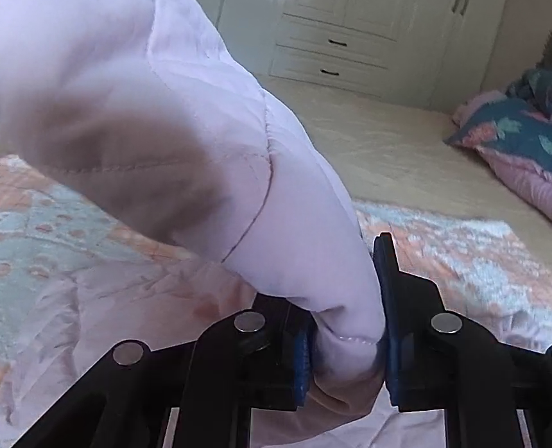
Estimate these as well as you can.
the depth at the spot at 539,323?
489 mm.

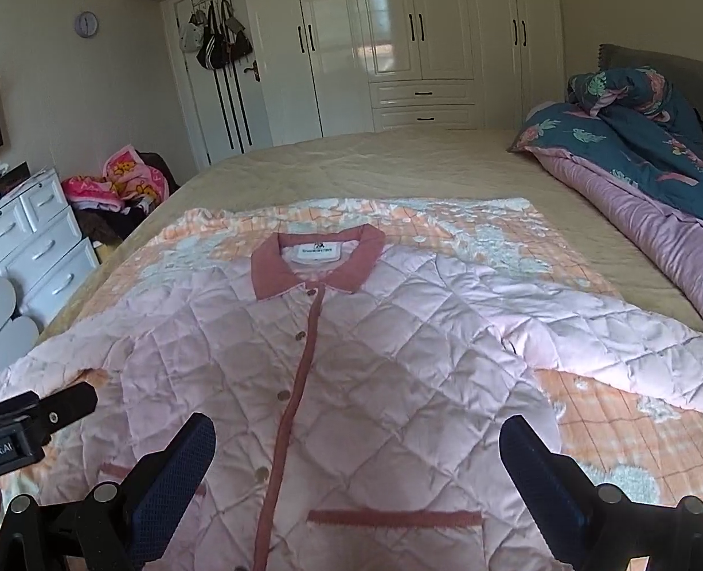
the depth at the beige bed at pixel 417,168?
1088 mm.

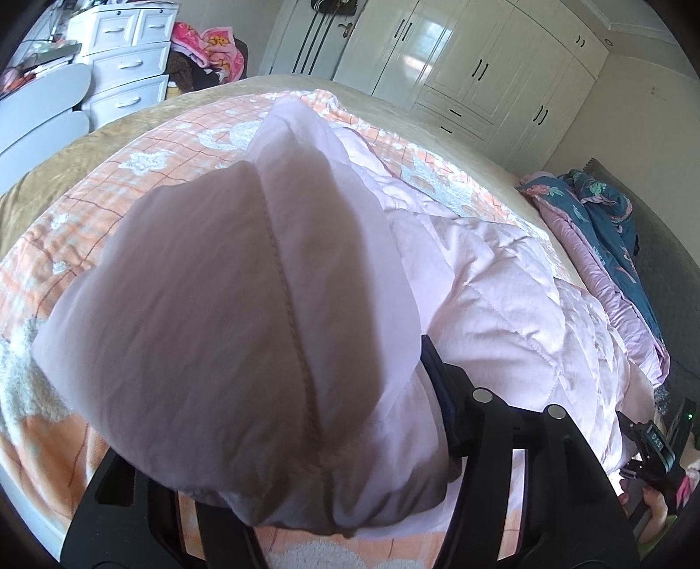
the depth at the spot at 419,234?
131 mm.

